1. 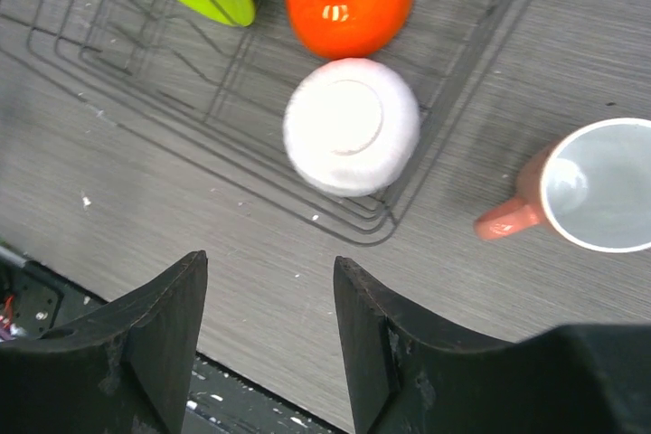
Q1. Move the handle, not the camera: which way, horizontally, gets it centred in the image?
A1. Left

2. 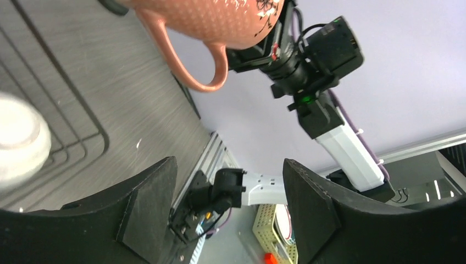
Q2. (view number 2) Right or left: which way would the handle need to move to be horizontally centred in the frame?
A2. Right

